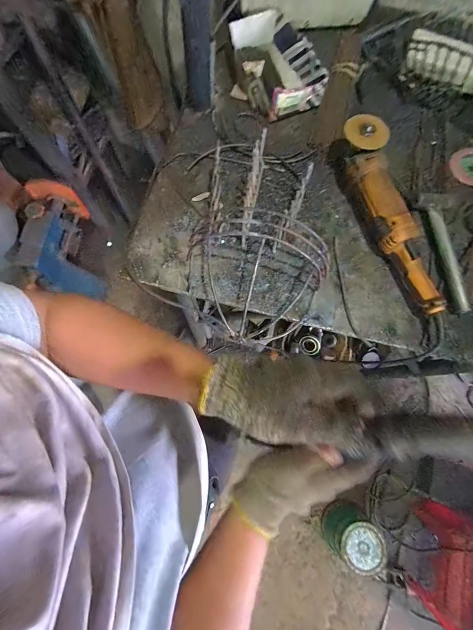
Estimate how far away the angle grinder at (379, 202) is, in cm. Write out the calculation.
Edges: (359, 114), (425, 316)
Actual size: about 38.7 cm
Size in pixels = sqrt((425 - 359)^2 + (316 - 114)^2) = 213 px
Focal length: about 270 px
Depth = focal length * actual size / size in pixels = 270 * 38.7 / 213 = 49.1 cm
